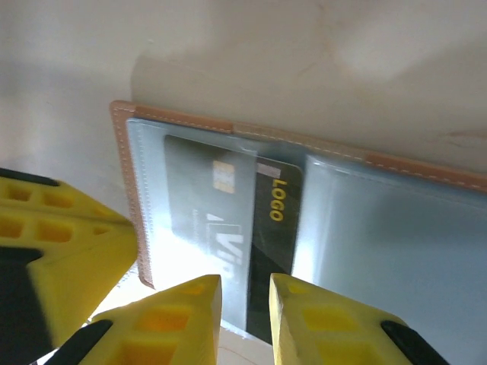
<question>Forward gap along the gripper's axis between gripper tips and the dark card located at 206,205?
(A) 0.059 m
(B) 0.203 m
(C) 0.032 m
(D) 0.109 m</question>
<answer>C</answer>
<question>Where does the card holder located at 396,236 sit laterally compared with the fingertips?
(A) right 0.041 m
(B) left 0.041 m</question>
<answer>A</answer>
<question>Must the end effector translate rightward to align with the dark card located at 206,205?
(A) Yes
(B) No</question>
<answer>B</answer>
